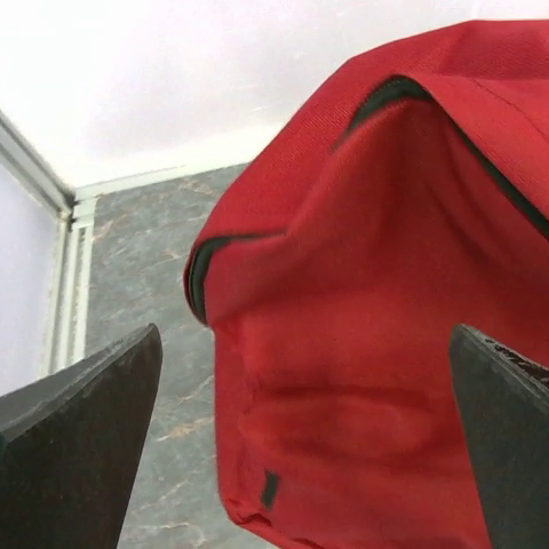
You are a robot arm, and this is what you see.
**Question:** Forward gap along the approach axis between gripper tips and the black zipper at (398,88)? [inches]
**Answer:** 2.5 inches

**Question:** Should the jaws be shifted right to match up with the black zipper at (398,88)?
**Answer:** yes

